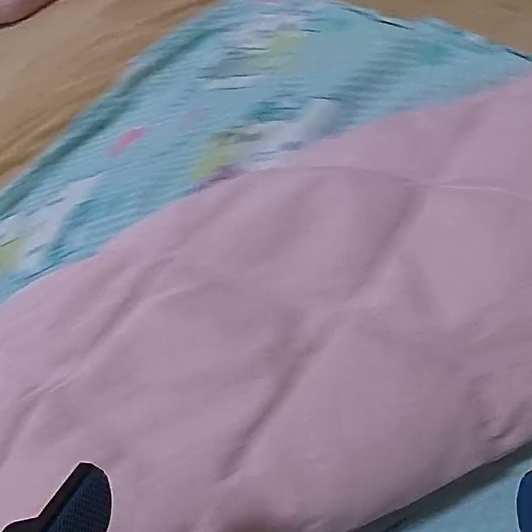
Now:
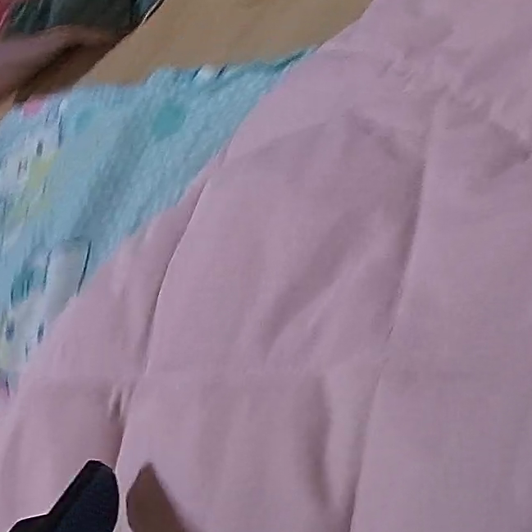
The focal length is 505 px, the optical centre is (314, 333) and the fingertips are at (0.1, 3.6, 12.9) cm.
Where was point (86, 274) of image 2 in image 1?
[347, 123]
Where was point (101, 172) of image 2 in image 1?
[366, 64]
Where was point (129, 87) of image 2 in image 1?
[394, 17]
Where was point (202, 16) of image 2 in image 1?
out of view
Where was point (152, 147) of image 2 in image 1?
[420, 66]
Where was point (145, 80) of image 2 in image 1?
[413, 19]
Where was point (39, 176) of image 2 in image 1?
[283, 47]
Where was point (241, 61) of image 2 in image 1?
[499, 42]
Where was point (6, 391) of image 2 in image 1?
[234, 178]
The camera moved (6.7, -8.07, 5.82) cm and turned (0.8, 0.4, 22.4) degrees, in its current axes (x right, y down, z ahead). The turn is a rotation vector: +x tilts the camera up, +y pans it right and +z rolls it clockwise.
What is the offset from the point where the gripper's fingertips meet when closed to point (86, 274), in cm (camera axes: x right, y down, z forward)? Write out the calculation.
In image 1: (347, 123)
Lens distortion: too large to triangulate
Estimated depth: about 19.1 cm
Right of the camera: about -9.3 cm
Down from the camera: about -2.4 cm
From the fingertips = (right, down, depth) - fingertips = (-9.3, -2.4, 19.1) - (0.1, 3.6, 12.9) = (-9.4, -6.0, 6.2) cm
Is that point where the fingertips would close? no
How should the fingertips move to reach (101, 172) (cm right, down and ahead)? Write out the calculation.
In image 1: (366, 64)
Lens distortion: too large to triangulate
Estimated depth: about 21.6 cm
Right of the camera: about -10.1 cm
Down from the camera: about -7.6 cm
From the fingertips = (right, down, depth) - fingertips = (-10.1, -7.6, 21.6) - (0.1, 3.6, 12.9) = (-10.2, -11.2, 8.7) cm
Is that point where the fingertips would close? no
